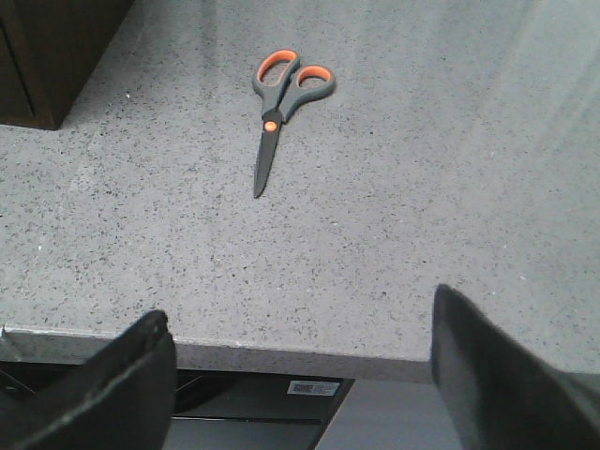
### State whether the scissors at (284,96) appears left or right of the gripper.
left

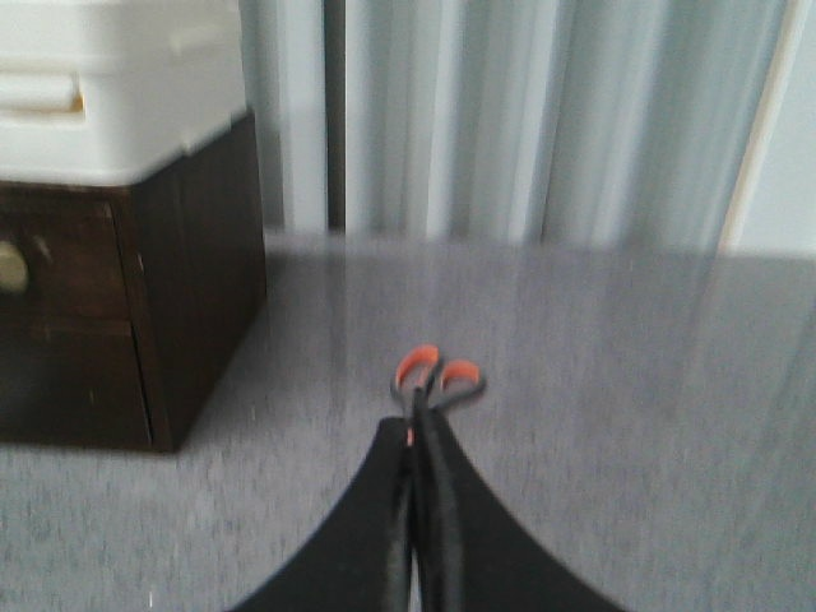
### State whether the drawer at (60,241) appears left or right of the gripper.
left

